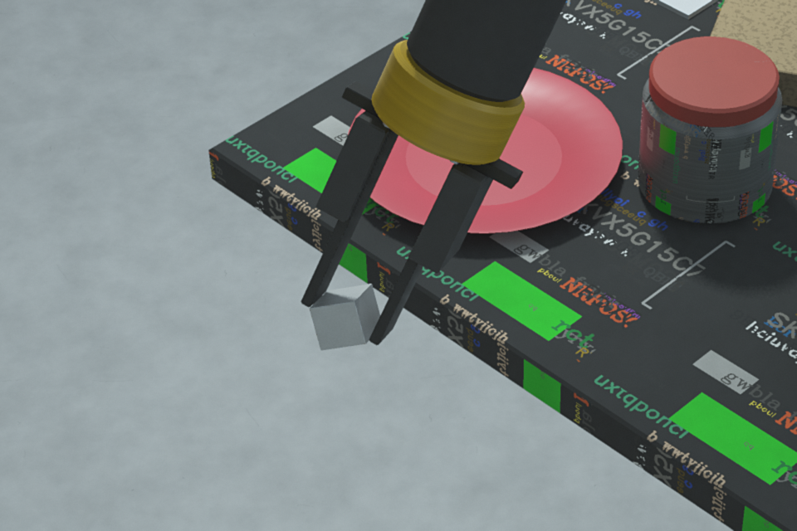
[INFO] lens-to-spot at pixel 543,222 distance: 1.33 m
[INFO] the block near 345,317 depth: 0.96 m
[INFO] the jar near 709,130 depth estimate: 1.29 m
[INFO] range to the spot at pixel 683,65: 1.32 m
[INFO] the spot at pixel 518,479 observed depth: 2.24 m
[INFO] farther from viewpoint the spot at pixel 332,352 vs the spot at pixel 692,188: the spot at pixel 332,352
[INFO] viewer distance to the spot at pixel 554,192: 1.36 m
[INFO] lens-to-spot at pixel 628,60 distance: 1.49 m
